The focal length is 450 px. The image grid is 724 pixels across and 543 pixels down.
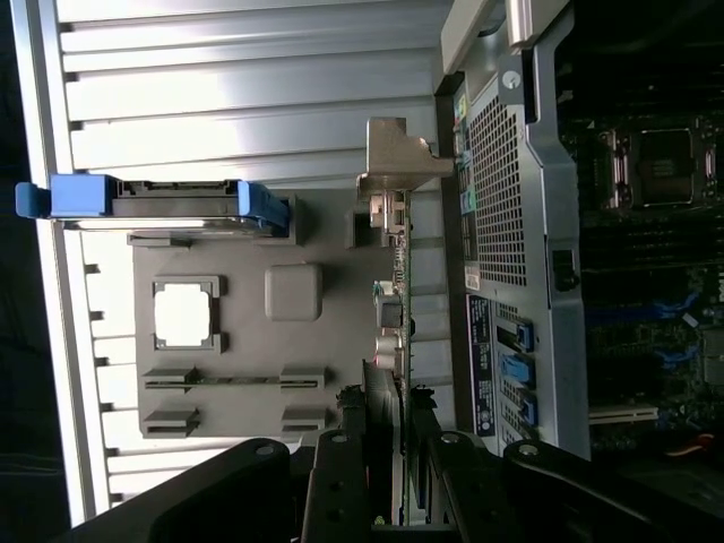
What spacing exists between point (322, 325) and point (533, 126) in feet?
0.740

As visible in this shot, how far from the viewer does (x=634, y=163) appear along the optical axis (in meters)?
0.354

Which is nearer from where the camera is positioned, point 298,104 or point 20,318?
point 298,104

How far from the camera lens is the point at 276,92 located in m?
0.370

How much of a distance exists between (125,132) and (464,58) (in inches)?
11.00

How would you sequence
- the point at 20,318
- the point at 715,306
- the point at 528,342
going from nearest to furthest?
the point at 528,342
the point at 715,306
the point at 20,318

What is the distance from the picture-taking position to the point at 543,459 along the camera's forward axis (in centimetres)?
9.6

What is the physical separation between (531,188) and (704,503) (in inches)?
10.53

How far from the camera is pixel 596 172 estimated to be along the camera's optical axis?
1.165ft

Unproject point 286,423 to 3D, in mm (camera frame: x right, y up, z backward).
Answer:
(-59, -117, -356)

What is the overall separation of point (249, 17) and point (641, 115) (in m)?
0.329

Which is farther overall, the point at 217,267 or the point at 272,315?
the point at 217,267

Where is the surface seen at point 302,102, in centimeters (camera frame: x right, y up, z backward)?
(-4.8, 14.6, -37.0)

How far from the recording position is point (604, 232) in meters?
0.358

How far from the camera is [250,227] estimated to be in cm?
25.0

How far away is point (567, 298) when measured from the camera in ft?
0.692

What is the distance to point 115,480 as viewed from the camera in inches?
15.21

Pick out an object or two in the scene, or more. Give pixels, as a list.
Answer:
- gpu (396,300)
